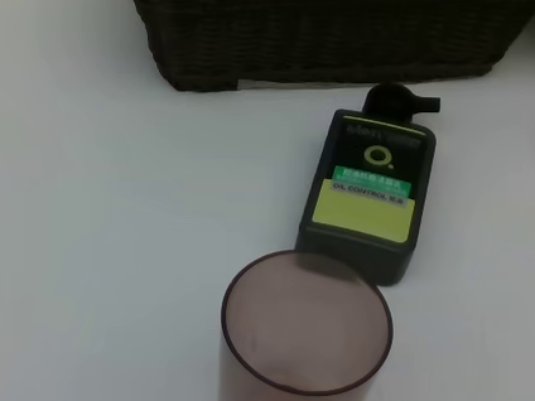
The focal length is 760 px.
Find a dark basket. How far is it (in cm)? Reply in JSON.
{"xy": [337, 19], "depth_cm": 48.4}
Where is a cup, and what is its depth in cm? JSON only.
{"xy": [302, 356], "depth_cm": 38.0}
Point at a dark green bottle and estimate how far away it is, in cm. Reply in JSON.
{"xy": [369, 193], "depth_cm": 43.4}
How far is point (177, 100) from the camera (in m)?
0.53
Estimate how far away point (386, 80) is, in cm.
54.0
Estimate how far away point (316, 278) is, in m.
0.34
